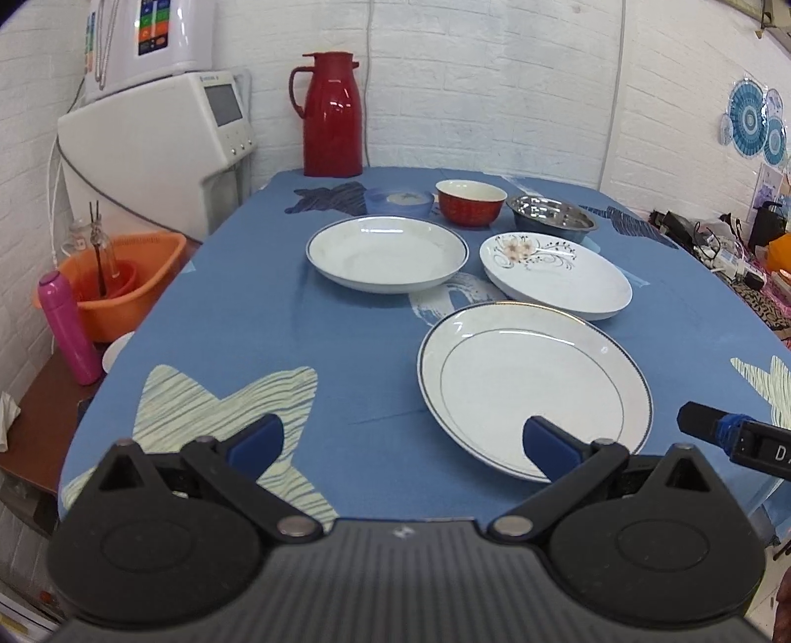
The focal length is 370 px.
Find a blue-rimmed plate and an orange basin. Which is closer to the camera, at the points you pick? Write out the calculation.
Blue-rimmed plate: at (386, 252), depth ≈ 42.9 cm
Orange basin: at (123, 317), depth ≈ 48.1 cm
Comparison: 42.9 < 48.1
Answer: blue-rimmed plate
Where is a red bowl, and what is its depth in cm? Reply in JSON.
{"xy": [470, 201], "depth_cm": 47.9}
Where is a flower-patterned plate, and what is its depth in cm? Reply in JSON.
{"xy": [554, 274], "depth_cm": 42.0}
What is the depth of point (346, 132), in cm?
71.2
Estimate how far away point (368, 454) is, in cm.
22.2
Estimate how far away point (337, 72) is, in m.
0.637
